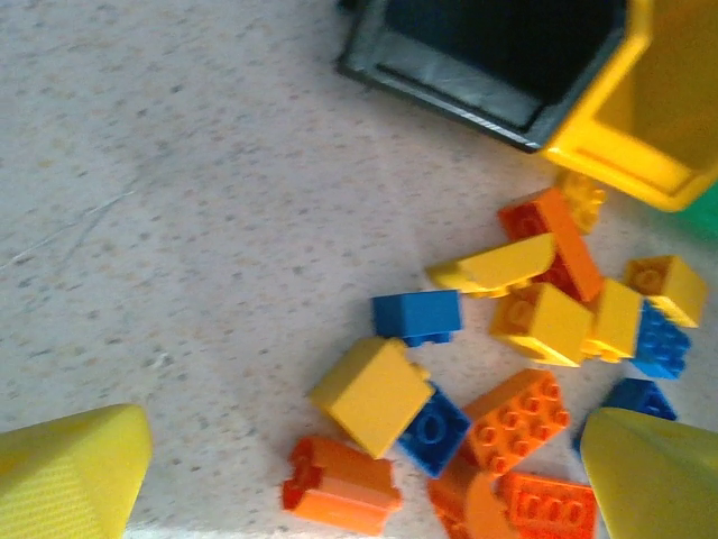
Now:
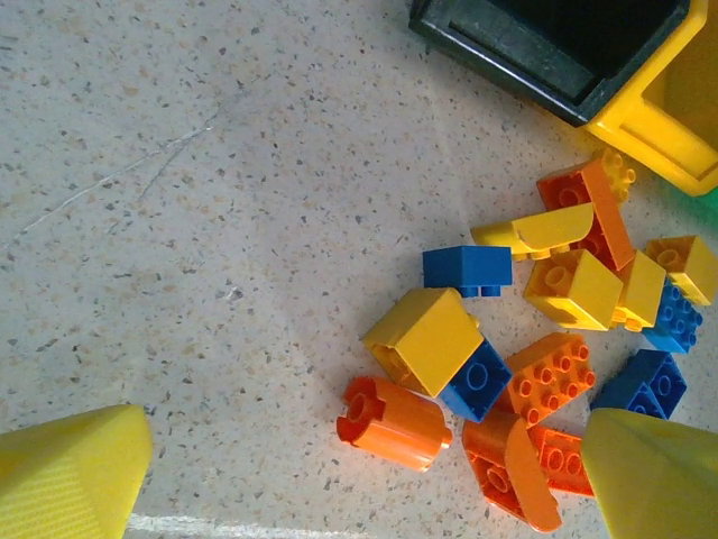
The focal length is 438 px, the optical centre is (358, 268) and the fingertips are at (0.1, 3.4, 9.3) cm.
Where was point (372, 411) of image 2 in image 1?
[309, 479]
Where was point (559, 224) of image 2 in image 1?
[512, 259]
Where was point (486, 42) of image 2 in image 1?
[420, 79]
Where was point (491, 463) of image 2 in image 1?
[454, 520]
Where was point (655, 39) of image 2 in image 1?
[598, 62]
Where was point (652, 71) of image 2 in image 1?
[601, 93]
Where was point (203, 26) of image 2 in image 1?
[120, 90]
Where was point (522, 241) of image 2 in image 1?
[472, 282]
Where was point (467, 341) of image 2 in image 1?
[414, 395]
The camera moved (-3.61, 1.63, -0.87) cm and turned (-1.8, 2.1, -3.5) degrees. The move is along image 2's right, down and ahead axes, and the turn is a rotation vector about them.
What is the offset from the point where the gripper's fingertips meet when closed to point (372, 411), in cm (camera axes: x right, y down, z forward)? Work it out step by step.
In image 1: (309, 479)
Lens distortion: small
Corrected for the turn = (309, 479) rotated by (1.8, -2.1, 3.5) degrees = (281, 460)
Shift in x = 281 - 372 = -91 px
Pixels from centre = 281 - 358 = -77 px
Depth = (focal length * move right - pixels from centre * move ahead) / shift = (438 * (-3.61) - (-77) * (-0.87)) / (-91) = (-1581.18 - 66.99) / (-91) = -1648.17 / (-91) = 18.1 cm
Right of the camera = (x - centre x) * depth / focal length = (372 - 358) * 18.1 / 438 = 0.6 cm
Down from the camera = (y - centre y) * depth / focal length = (411 - 268) * 18.1 / 438 = 5.9 cm
Offset = (right, down, depth) - fingertips = (0.6, 5.9, 18.1) - (0.1, 3.4, 9.3) = (0.5, 2.5, 8.8) cm
If I closed now, would that point be between the fingertips? no
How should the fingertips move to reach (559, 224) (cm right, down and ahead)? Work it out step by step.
In image 1: (512, 259)
Lens distortion: small
Corrected for the turn = (512, 259) rotated by (1.8, -2.1, 3.5) degrees = (495, 254)
Shift in x = 495 - 559 = -64 px
Pixels from centre = 495 - 358 = 137 px
Depth = (focal length * move right - pixels from centre * move ahead) / shift = (438 * (-3.61) - 137 * (-0.87)) / (-64) = (-1581.18 - (-119.19)) / (-64) = -1461.99 / (-64) = 22.8 cm
Right of the camera = (x - centre x) * depth / focal length = (559 - 358) * 22.8 / 438 = 10.5 cm
Down from the camera = (y - centre y) * depth / focal length = (224 - 268) * 22.8 / 438 = -2.3 cm
Offset = (right, down, depth) - fingertips = (10.5, -2.3, 22.8) - (0.1, 3.4, 9.3) = (10.4, -5.7, 13.5) cm
If I closed now, would that point be between the fingertips? no
